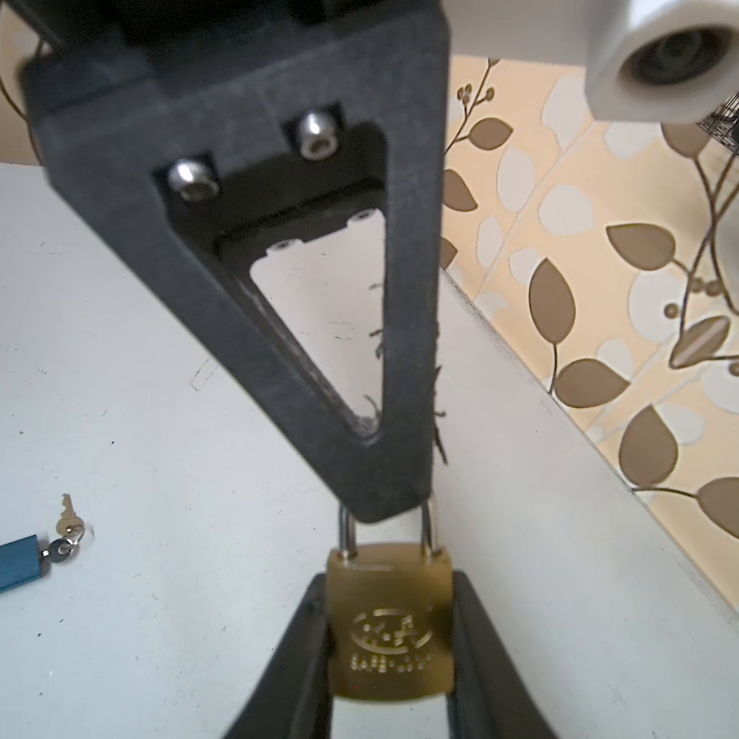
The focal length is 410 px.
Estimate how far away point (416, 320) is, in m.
0.07
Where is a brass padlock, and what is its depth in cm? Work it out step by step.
Position in the image: (390, 583)
Edges: (326, 602), (452, 597)
Apparent size = sqrt((452 - 326)^2 + (602 - 597)^2) = 126 px
Actual size ≈ 2.4 cm
Depth = focal length * actual size / apparent size = 410 * 2.4 / 126 = 7.8 cm
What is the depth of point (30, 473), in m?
0.28
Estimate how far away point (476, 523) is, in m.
0.40
